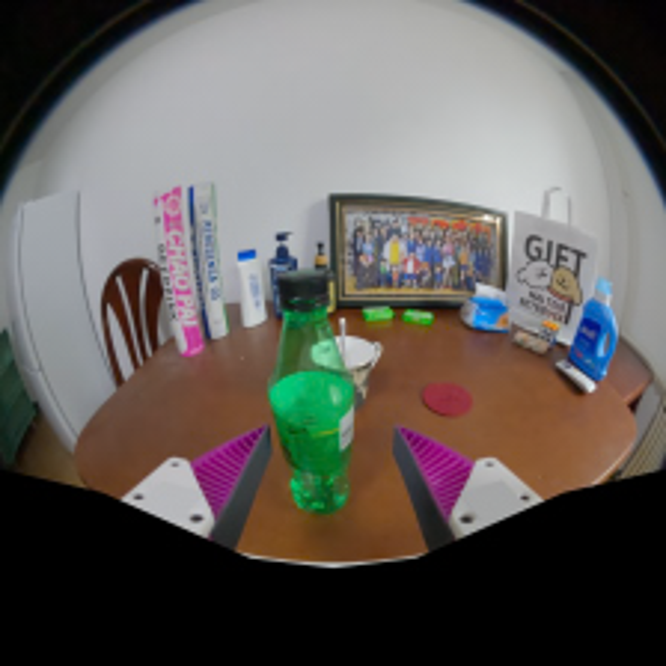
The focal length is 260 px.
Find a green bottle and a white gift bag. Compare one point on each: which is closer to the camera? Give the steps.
Green bottle: at (310, 390), depth ≈ 16.1 cm
White gift bag: at (542, 283), depth ≈ 56.0 cm
Compare the depths: 16.1 < 56.0
Closer to the camera: green bottle
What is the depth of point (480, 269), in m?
0.758
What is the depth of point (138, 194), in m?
0.681
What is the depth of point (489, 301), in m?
0.621
